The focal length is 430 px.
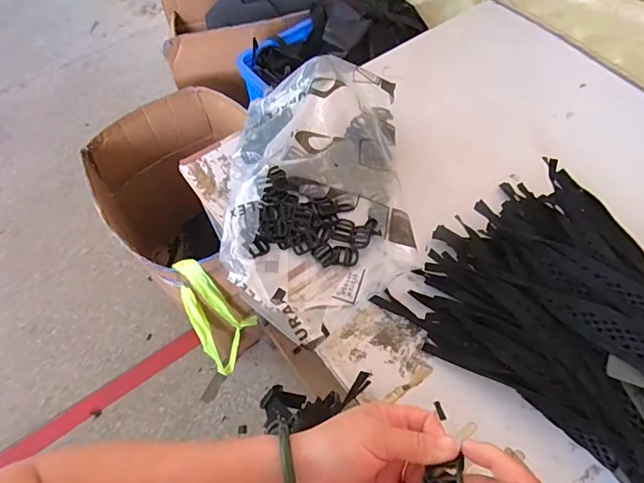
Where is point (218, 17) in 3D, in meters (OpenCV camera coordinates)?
(-0.333, -0.724, 1.375)

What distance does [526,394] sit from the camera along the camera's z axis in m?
0.43

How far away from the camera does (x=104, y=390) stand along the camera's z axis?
3.959 feet

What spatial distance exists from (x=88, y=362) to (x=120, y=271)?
0.990 feet

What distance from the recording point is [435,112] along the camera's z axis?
25.66 inches

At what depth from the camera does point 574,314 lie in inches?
16.88

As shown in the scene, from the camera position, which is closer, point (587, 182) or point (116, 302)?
point (587, 182)

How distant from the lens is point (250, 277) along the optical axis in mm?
510

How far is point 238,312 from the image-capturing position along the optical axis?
1.04m

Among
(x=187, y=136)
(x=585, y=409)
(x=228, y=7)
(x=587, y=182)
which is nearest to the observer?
(x=585, y=409)

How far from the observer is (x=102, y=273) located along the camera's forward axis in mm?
1404

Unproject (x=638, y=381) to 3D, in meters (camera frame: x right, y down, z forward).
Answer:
(0.286, 0.127, 0.385)

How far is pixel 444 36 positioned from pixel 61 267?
4.420 ft

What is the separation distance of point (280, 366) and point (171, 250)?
1.770ft

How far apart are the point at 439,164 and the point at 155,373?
3.330ft

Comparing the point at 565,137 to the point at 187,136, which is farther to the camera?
the point at 187,136

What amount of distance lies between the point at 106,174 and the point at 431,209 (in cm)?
91.2

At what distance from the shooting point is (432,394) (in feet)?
1.50

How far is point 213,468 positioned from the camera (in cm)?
30.4

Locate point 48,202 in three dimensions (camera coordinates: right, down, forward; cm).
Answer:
(-99.9, -14.2, 155.7)

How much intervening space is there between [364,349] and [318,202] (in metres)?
0.21

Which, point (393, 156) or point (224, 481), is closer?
point (224, 481)

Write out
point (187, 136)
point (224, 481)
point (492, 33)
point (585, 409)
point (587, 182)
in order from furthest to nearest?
point (187, 136), point (492, 33), point (587, 182), point (585, 409), point (224, 481)
